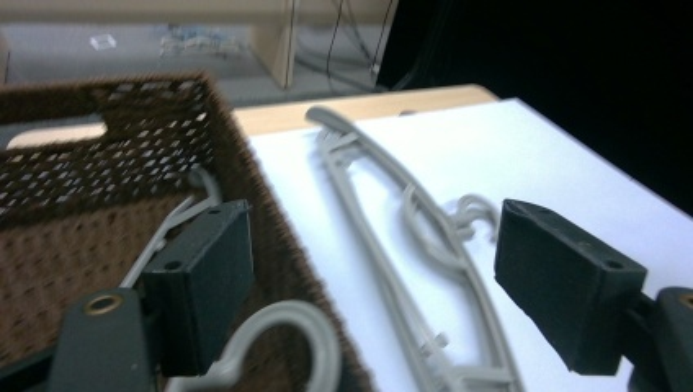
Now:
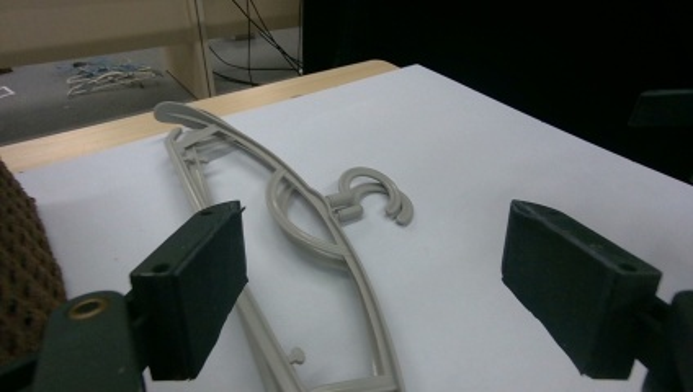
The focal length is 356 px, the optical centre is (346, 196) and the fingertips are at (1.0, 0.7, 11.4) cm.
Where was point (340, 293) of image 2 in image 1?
[459, 298]
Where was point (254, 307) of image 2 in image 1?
[405, 294]
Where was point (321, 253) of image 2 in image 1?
[444, 263]
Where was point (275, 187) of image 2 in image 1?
[408, 199]
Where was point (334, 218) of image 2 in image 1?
[457, 235]
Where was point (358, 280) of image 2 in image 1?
[478, 289]
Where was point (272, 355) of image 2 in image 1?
[419, 333]
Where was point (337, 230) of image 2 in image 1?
[459, 246]
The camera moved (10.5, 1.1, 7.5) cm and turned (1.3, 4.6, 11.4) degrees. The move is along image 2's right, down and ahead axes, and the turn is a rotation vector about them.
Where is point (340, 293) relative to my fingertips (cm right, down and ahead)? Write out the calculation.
In image 1: (459, 298)
Lens distortion: small
Without the rotation = (459, 298) rotated by (-1.3, -4.6, -11.4) degrees = (447, 283)
Parallax in x = 447 - 340 = 107 px
Pixels from centre = 447 - 346 = 101 px
Depth = (focal length * move right - pixels from centre * move ahead) / parallax = (356 * 10.5 - 101 * 7.5) / 107 = (3738 - 757.5) / 107 = 2980.5 / 107 = 27.9 cm
Right of the camera = (x - centre x) * depth / focal length = (340 - 346) * 27.9 / 356 = -0.5 cm
Down from the camera = (y - centre y) * depth / focal length = (293 - 196) * 27.9 / 356 = 7.6 cm
Offset = (right, down, depth) - fingertips = (-0.5, 7.6, 27.9) - (1.0, 0.7, 11.4) = (-1.5, 6.9, 16.5) cm
If I closed now, would that point be between the fingertips? no
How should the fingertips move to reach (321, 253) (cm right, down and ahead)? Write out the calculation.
In image 1: (444, 263)
Lens distortion: small
Without the rotation = (444, 263) rotated by (-1.3, -4.6, -11.4) degrees = (426, 252)
Parallax in x = 426 - 321 = 105 px
Pixels from centre = 426 - 346 = 80 px
Depth = (focal length * move right - pixels from centre * move ahead) / parallax = (356 * 10.5 - 80 * 7.5) / 105 = (3738 - 600) / 105 = 3138 / 105 = 29.9 cm
Right of the camera = (x - centre x) * depth / focal length = (321 - 346) * 29.9 / 356 = -2.1 cm
Down from the camera = (y - centre y) * depth / focal length = (253 - 196) * 29.9 / 356 = 4.8 cm
Offset = (right, down, depth) - fingertips = (-2.1, 4.8, 29.9) - (1.0, 0.7, 11.4) = (-3.1, 4.1, 18.5) cm
If I closed now, would that point be between the fingertips? no
